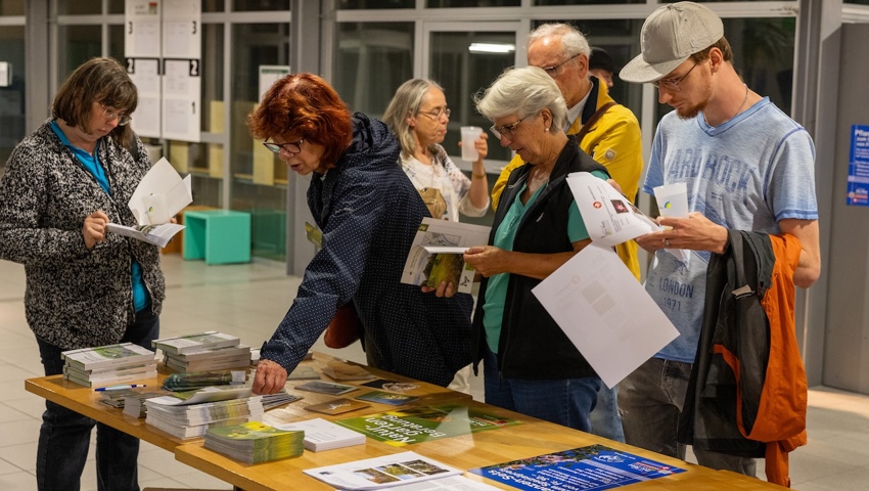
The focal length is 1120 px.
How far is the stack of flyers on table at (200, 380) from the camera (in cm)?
325.4
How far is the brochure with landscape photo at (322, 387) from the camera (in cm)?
333.0
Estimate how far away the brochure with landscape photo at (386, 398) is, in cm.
322.9
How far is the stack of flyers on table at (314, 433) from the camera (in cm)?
285.0
